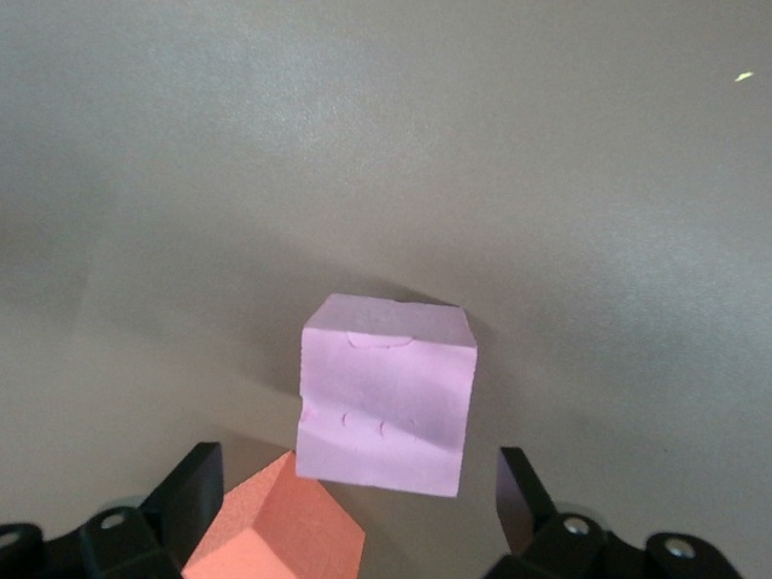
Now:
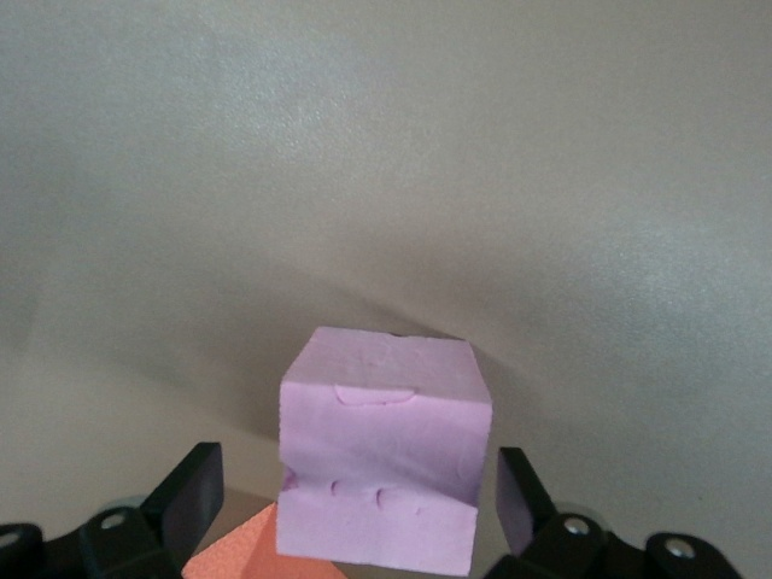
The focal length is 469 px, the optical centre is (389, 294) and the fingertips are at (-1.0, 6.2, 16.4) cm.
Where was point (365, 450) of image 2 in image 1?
[371, 387]
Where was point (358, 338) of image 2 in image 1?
[366, 302]
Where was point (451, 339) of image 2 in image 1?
[447, 305]
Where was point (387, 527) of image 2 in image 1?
[389, 454]
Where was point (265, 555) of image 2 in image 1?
[284, 487]
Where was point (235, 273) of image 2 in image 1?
[260, 246]
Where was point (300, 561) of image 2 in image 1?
[314, 492]
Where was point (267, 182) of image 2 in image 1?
[289, 167]
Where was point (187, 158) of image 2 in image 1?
[221, 146]
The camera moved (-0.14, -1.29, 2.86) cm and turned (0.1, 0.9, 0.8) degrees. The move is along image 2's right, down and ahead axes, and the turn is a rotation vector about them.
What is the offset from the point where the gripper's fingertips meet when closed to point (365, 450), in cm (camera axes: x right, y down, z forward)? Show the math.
In image 1: (371, 387)
Lens distortion: small
With the camera's turn undone = (371, 387) rotated by (-0.1, -0.9, -0.8) degrees = (365, 388)
Shift in y = 388 - 450 = -62 px
Pixels from centre = 388 - 294 = 94 px
Depth = (focal length * move down - pixels from centre * move ahead) / shift = (469 * (-1.29) - 94 * 2.86) / (-62) = (-605.01 - 268.84) / (-62) = -873.85 / (-62) = 14.1 cm
Right of the camera = (x - centre x) * depth / focal length = (365 - 389) * 14.1 / 469 = -0.7 cm
Down from the camera = (y - centre y) * depth / focal length = (450 - 294) * 14.1 / 469 = 4.7 cm
From the fingertips = (right, down, depth) - fingertips = (-0.7, 4.7, 14.1) - (-1.0, 6.2, 16.4) = (0.3, -1.5, -2.3) cm
Between the fingers? maybe
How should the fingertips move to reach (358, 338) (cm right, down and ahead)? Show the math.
In image 1: (366, 302)
Lens distortion: small
With the camera's turn undone = (366, 302) rotated by (-0.1, -0.9, -0.8) degrees = (359, 303)
Shift in y = 303 - 338 = -35 px
Pixels from centre = 303 - 294 = 9 px
Depth = (focal length * move down - pixels from centre * move ahead) / shift = (469 * (-1.29) - 9 * 2.86) / (-35) = (-605.01 - 25.74) / (-35) = -630.75 / (-35) = 18.0 cm
Right of the camera = (x - centre x) * depth / focal length = (358 - 389) * 18.0 / 469 = -1.2 cm
Down from the camera = (y - centre y) * depth / focal length = (338 - 294) * 18.0 / 469 = 1.7 cm
From the fingertips = (right, down, depth) - fingertips = (-1.2, 1.7, 18.0) - (-1.0, 6.2, 16.4) = (-0.2, -4.5, 1.6) cm
Between the fingers? no
